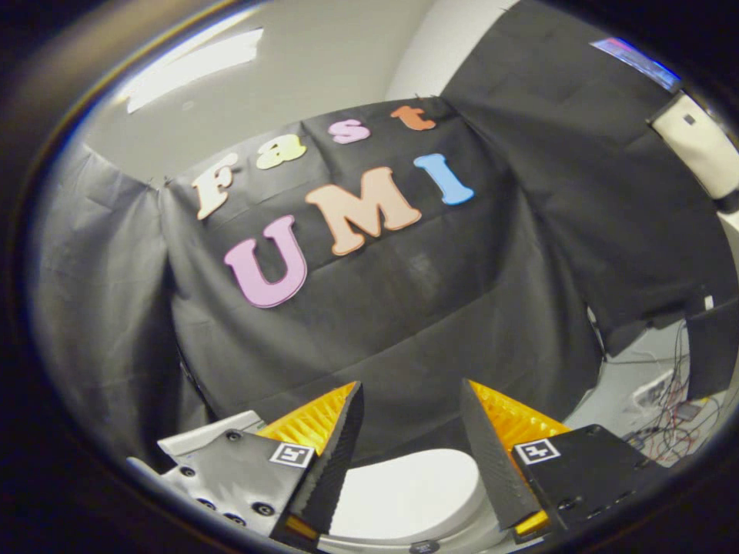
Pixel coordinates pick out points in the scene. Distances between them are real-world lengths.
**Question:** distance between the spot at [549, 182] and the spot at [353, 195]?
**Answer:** 81.2 cm

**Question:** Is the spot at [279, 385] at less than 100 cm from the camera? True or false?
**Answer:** true

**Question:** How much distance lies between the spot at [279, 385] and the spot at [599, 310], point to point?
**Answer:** 127.5 cm

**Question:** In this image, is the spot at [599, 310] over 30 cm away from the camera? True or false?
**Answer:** true

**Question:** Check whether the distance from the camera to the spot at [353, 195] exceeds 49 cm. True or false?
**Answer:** true

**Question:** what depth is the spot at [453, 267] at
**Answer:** 79.9 cm

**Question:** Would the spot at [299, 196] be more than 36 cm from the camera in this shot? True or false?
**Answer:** true

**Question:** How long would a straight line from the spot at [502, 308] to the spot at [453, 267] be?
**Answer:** 23.8 cm

